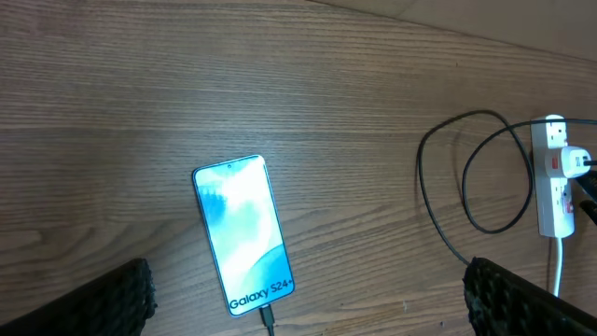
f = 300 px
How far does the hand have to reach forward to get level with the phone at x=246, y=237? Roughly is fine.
About 0.18 m
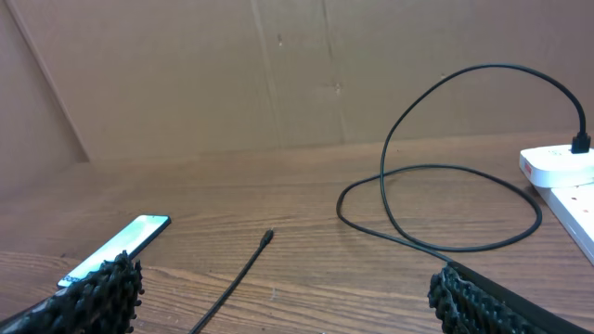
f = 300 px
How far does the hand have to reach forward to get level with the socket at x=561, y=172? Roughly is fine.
About 0.23 m
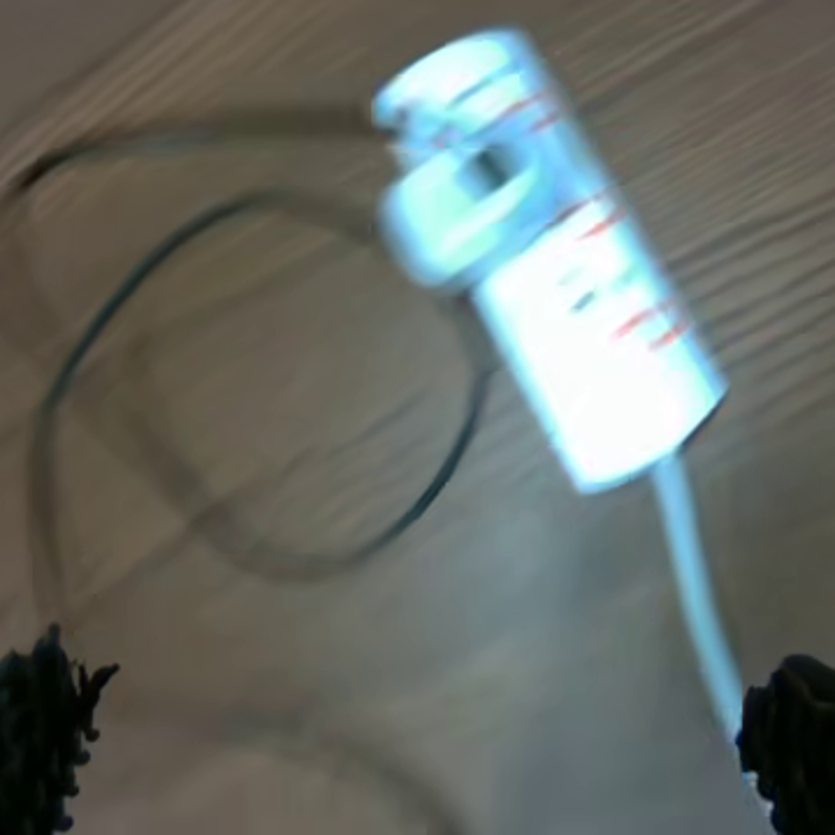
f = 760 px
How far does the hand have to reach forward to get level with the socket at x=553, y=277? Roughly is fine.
About 0.25 m
